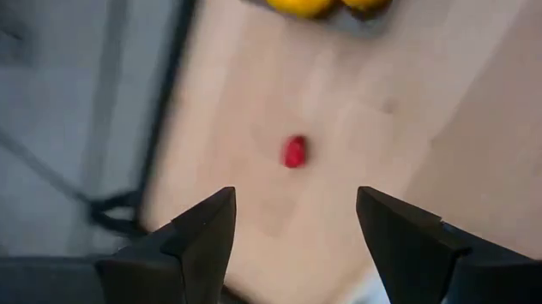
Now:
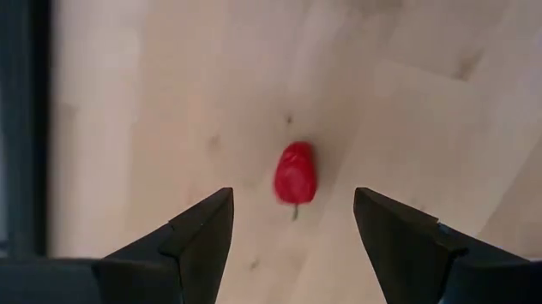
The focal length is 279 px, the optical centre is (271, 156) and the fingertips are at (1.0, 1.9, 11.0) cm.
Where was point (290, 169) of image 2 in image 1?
[289, 148]
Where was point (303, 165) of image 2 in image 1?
[299, 147]
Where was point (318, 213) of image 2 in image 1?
[307, 175]
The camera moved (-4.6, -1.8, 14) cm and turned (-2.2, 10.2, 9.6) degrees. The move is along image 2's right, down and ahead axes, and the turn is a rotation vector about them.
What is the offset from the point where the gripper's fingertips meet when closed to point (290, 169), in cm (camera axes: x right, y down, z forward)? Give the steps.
Same point in image 1: (289, 148)
Lens distortion: small
Without the rotation = (289, 148) rotated by (2.2, -10.2, -9.6) degrees = (237, 138)
Shift in x = 237 − 290 = -53 px
Pixels from centre = 237 − 271 = -34 px
Depth = (focal length × move right − pixels from centre × move ahead) ÷ shift = (279 × (-4.6) − (-34) × 14) ÷ (-53) = (-1283.4 − (-476)) ÷ (-53) = -807.4 ÷ (-53) = 15.2 cm
Right of the camera = (x − centre x) × depth ÷ focal length = (290 − 271) × 15.2 ÷ 279 = 1.0 cm
Down from the camera = (y − centre y) × depth ÷ focal length = (169 − 156) × 15.2 ÷ 279 = 0.7 cm
Offset = (right, down, depth) − fingertips = (1.0, 0.7, 15.2) − (1.0, 1.9, 11.0) = (0.0, -1.2, 4.2) cm
Would closing now pinch that exact spot? no
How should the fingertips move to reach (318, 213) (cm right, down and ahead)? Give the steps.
Same point in image 1: (307, 175)
Lens distortion: small
Without the rotation = (307, 175) rotated by (2.2, -10.2, -9.6) degrees = (259, 162)
Shift in x = 259 − 318 = -59 px
Pixels from centre = 259 − 271 = -12 px
Depth = (focal length × move right − pixels from centre × move ahead) ÷ shift = (279 × (-4.6) − (-12) × 14) ÷ (-59) = (-1283.4 − (-168)) ÷ (-59) = -1115.4 ÷ (-59) = 18.9 cm
Right of the camera = (x − centre x) × depth ÷ focal length = (318 − 271) × 18.9 ÷ 279 = 3.2 cm
Down from the camera = (y − centre y) × depth ÷ focal length = (213 − 156) × 18.9 ÷ 279 = 3.9 cm
Offset = (right, down, depth) − fingertips = (3.2, 3.9, 18.9) − (1.0, 1.9, 11.0) = (2.2, 2.0, 7.9) cm
Would closing now pinch that exact spot? no
